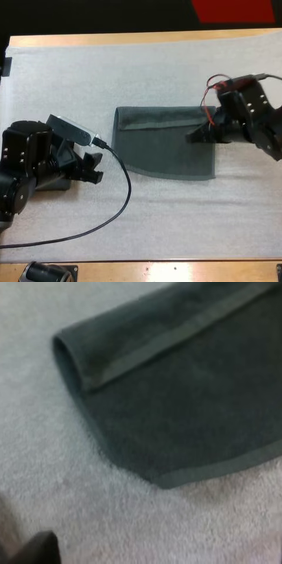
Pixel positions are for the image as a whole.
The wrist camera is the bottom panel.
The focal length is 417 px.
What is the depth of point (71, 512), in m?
0.327
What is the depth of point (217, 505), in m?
0.337
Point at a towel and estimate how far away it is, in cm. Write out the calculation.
Position in the image: (213, 386)
Endpoints: (175, 283), (256, 464)
Span in pixels = sqrt((256 - 175)^2 + (464 - 283)^2) = 198 px
Real span: about 17.7 cm
Depth = focal length * real span / span in pixels = 417 * 17.7 / 198 = 37.3 cm
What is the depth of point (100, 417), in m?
0.353
